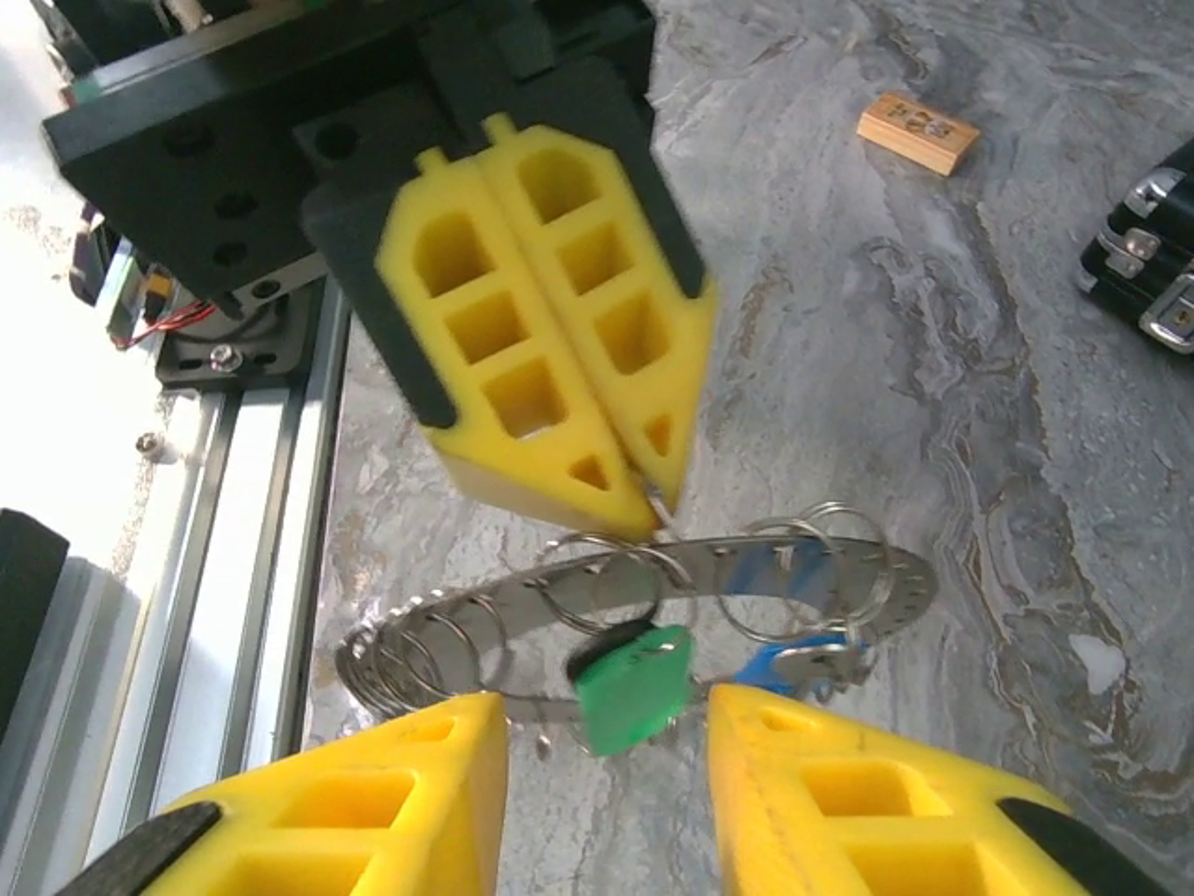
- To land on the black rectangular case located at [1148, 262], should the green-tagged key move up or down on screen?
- up
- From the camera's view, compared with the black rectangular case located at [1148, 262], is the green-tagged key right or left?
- left
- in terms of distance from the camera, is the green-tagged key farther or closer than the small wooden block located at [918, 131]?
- closer
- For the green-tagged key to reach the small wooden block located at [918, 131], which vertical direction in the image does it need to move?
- up
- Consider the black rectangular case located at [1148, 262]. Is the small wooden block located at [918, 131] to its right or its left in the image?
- left
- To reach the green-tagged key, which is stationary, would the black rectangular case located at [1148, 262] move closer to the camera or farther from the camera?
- closer
